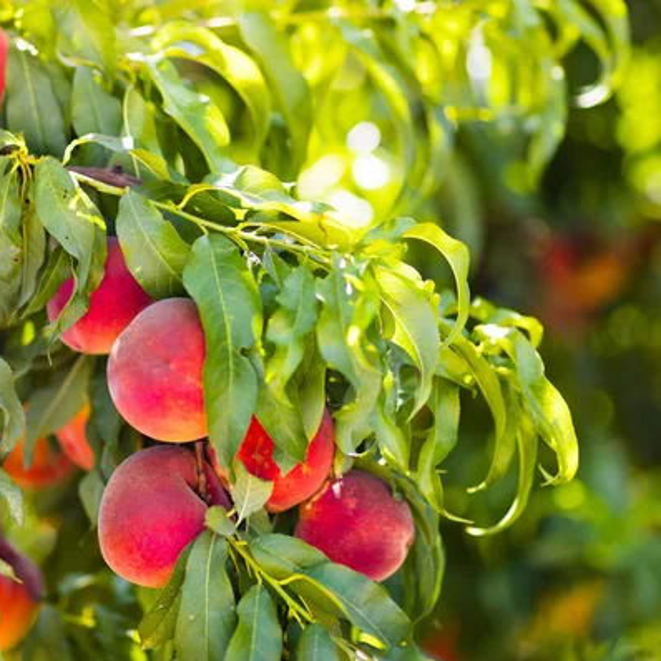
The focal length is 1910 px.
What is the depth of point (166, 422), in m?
0.982
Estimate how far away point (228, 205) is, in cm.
101.2
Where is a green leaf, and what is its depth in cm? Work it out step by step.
Location: (226, 339)
Opposite edges: (218, 236), (231, 462)
Size in the image = sqrt((231 - 218)^2 + (462 - 236)^2) = 226 px
Actual size: about 11.1 cm
Distance from the camera = focal length * actual size / size in the image = 1910 * 11.1 / 226 = 93.8 cm
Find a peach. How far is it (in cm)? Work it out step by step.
Location: (161, 372)
Opposite edges: (160, 301), (163, 440)
Size in the image = sqrt((163 - 160)^2 + (440 - 301)^2) = 139 px
Actual size: about 7.1 cm
Distance from the camera = focal length * actual size / size in the image = 1910 * 7.1 / 139 = 97.6 cm
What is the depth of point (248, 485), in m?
0.969
